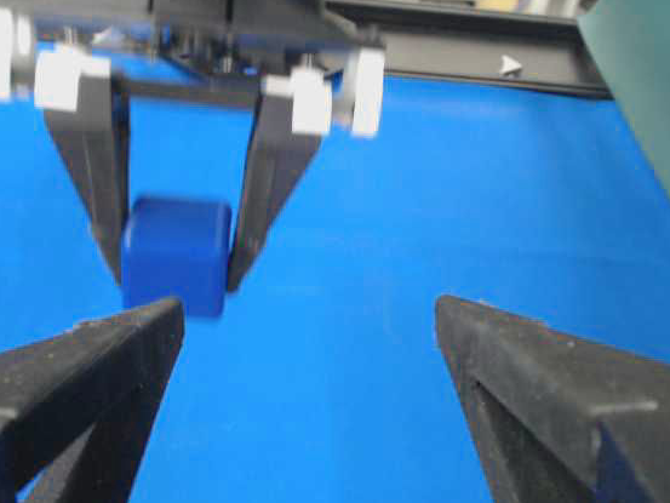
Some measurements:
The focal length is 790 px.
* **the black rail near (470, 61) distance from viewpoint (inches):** 33
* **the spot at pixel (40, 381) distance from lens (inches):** 4
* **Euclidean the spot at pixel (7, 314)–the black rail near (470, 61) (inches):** 21
